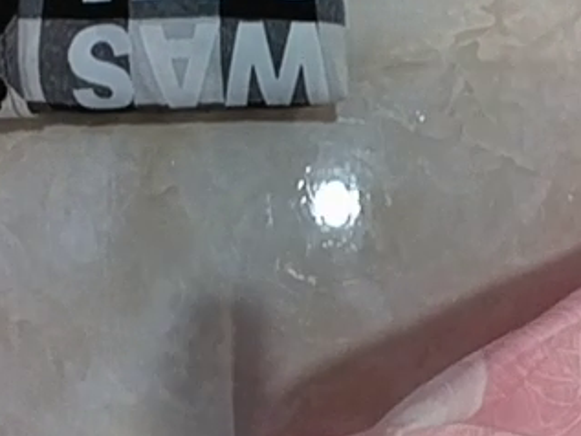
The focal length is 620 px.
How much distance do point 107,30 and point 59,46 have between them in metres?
0.021

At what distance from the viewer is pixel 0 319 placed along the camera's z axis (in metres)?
0.262

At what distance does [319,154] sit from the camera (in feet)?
0.881

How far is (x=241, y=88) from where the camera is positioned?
9.53 inches

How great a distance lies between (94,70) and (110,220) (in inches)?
2.59

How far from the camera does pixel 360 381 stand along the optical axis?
0.856ft

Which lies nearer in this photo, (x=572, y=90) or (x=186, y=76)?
(x=186, y=76)

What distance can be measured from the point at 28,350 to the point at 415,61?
8.59 inches

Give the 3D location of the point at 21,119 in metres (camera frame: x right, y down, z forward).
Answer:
(-0.125, -0.043, 0.269)

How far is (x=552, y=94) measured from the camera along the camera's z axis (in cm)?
27.2

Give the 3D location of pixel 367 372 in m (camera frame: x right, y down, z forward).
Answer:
(0.032, 0.067, 0.261)

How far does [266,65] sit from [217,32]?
2.3 centimetres

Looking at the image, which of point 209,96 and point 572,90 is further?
point 572,90

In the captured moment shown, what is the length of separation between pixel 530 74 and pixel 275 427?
0.198m

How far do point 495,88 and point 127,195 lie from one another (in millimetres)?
173

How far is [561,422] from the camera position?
24.6cm

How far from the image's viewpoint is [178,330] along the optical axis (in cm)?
26.2

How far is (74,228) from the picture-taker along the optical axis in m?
0.265

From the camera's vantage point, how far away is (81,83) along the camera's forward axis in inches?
9.41

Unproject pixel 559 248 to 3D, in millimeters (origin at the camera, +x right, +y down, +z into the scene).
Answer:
(122, 15, 266)
